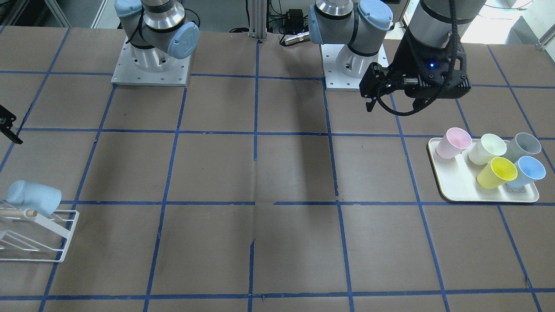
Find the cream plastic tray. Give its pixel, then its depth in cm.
(456, 177), 92.1 cm
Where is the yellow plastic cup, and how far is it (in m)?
(501, 170), 0.887 m
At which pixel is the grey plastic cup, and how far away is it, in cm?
(524, 144), 92.7 cm
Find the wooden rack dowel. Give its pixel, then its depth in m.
(26, 213), 0.633 m
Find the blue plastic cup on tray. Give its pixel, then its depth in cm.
(529, 170), 89.0 cm
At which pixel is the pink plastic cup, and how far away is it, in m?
(455, 140), 0.940 m
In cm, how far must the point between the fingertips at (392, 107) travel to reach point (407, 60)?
13.9
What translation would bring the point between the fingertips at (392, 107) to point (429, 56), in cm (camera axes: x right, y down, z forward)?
-0.5, -4.5, -15.3
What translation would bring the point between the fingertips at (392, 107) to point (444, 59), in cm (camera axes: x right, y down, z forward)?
0.8, -3.7, -16.7
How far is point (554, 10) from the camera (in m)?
2.23
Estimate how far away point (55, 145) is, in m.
0.91
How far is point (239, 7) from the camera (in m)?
2.33
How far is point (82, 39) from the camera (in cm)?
115.2
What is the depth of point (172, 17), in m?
0.83
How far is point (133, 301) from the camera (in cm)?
71.6
